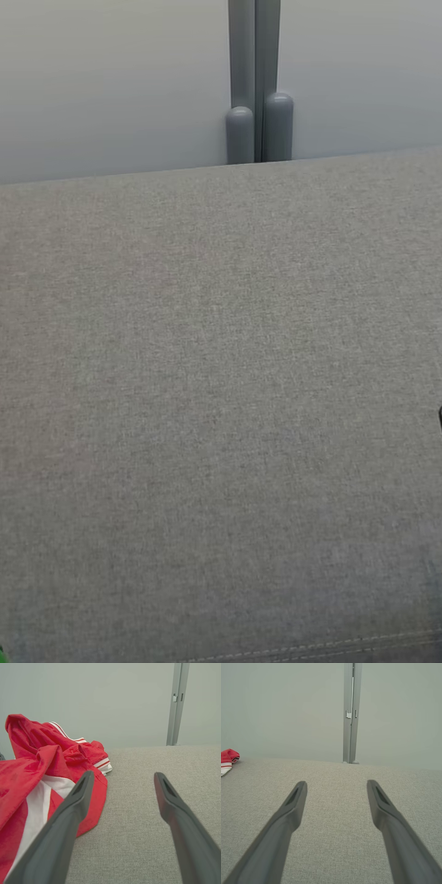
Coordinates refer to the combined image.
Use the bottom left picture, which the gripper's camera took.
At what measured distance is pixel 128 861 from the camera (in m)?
0.195

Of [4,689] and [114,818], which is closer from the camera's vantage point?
[114,818]

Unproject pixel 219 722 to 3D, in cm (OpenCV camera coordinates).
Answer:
(55.9, -26.0, 72.1)

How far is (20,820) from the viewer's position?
0.527 ft

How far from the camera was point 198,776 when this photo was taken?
31.6 cm

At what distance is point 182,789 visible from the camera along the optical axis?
0.285 metres

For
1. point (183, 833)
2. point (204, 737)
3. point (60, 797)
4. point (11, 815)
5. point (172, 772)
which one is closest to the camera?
point (183, 833)

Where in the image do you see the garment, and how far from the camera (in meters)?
(22, 791), 0.157 meters

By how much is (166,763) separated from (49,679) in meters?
0.624

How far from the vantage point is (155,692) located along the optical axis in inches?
25.88

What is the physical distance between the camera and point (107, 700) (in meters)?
0.681

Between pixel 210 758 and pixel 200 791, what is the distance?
16.1 centimetres

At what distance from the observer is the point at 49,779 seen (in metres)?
0.202

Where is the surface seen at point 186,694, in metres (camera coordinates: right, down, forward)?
(0.354, -0.371, 0.664)

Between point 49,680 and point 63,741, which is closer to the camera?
point 63,741

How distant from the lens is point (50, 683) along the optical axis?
2.145ft

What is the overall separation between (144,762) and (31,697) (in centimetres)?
63.6

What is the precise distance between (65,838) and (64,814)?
0.011 meters
